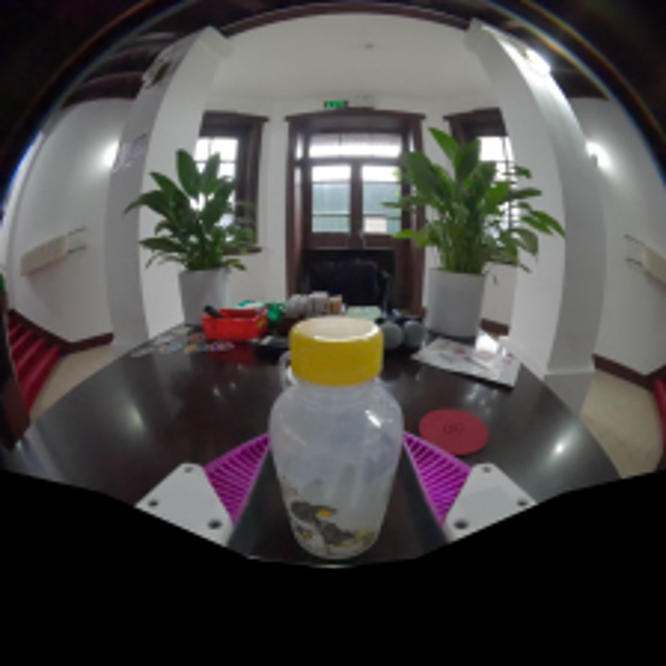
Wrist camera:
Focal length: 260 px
Seen from the camera, the surface at column 503, row 435 lies at a depth of 249 mm.
The camera sees the flat red disc at column 453, row 432 at a depth of 269 mm.
Ranking the dark round table at column 150, row 402 and the surface at column 224, row 153 by depth, the farther comes out as the surface at column 224, row 153.
The depth of the red bowl at column 233, row 322 exceeds that of the surface at column 518, row 390 by 206 mm.
The yellow cap at column 334, row 349 sits 94 mm from the camera.
